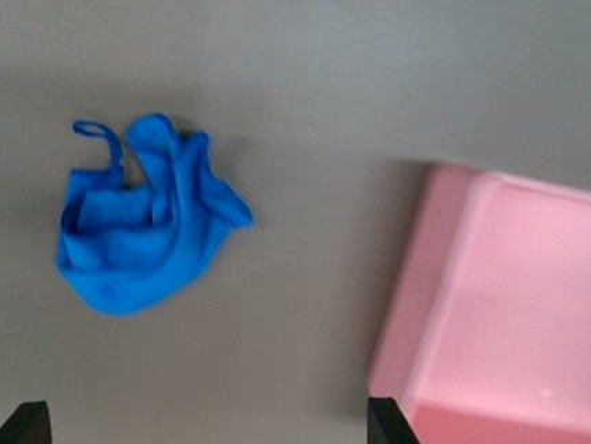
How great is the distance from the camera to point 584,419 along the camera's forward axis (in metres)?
0.524

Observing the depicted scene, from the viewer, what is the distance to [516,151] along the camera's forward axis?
0.444 meters

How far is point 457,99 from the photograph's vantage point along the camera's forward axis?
0.428 m

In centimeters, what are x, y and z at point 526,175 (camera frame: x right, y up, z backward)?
(18.5, 3.8, -45.1)

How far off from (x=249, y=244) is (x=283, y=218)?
0.119 ft

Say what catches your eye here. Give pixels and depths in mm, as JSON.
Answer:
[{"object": "pink bin", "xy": [547, 322], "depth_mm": 489}]

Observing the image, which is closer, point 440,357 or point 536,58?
point 536,58

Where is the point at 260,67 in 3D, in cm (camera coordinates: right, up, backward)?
(-2.7, 11.8, -40.5)

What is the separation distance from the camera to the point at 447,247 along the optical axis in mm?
387

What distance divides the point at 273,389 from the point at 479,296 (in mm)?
196

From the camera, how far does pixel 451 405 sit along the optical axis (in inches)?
19.91

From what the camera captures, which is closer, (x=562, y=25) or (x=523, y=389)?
(x=562, y=25)

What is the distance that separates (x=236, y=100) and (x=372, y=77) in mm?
106

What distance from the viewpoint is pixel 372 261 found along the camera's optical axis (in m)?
0.459

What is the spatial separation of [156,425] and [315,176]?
0.885 ft

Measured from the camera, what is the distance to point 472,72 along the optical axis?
1.388ft

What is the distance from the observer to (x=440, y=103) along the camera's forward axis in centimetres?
42.7

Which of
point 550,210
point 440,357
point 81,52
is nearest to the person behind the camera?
point 81,52
